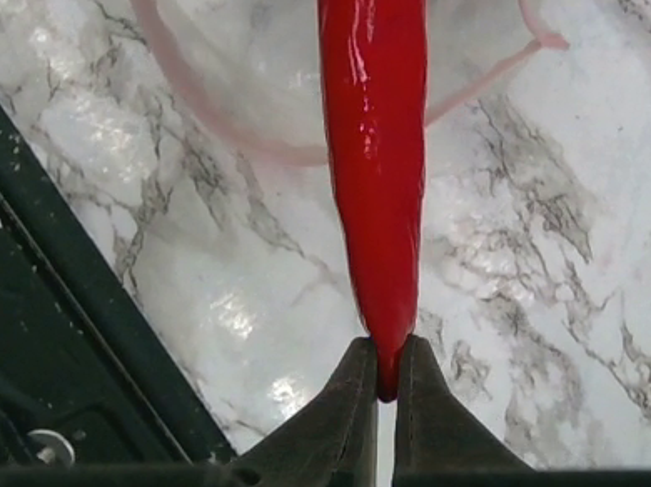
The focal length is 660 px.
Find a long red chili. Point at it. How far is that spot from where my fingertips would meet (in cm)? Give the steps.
Where the fingertips would meet: pixel (395, 350), depth ≈ 14.9 cm
Long red chili: pixel (371, 79), depth ≈ 15.8 cm
Forward = object depth - fingertip depth = 15.8 - 14.9 = 0.9 cm
Right of the fingertips ≈ -0.6 cm
Down from the fingertips ≈ -6.4 cm
Total distance = sqrt(forward^2 + right^2 + down^2) = sqrt(0.9^2 + (-0.6)^2 + (-6.4)^2) = 6.5 cm
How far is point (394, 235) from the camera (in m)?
0.156
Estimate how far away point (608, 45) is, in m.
0.331
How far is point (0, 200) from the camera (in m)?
0.305
